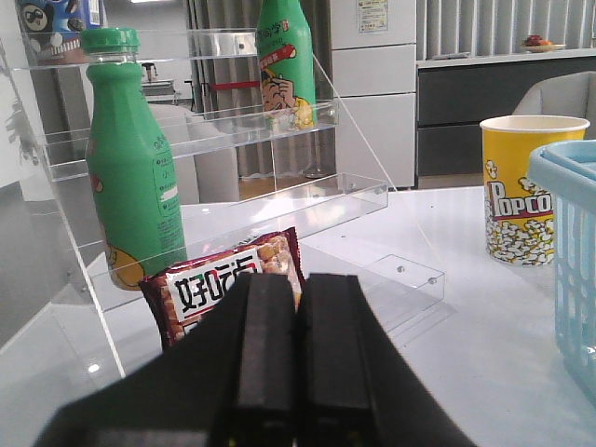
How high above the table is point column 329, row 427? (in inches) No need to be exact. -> Its height is 9 inches.
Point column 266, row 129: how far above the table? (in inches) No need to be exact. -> Its height is 8 inches.
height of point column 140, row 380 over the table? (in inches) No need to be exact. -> Its height is 9 inches.
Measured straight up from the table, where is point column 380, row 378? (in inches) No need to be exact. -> It's 9 inches up.
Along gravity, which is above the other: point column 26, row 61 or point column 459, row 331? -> Point column 26, row 61 is higher.
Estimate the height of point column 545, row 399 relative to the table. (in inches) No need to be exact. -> It's 0 inches up.
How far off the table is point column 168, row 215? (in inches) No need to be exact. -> Its height is 6 inches.
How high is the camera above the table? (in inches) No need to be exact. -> It's 11 inches up.
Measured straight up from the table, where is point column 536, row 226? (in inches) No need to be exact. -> It's 2 inches up.
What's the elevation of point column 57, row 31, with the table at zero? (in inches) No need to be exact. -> It's 12 inches up.
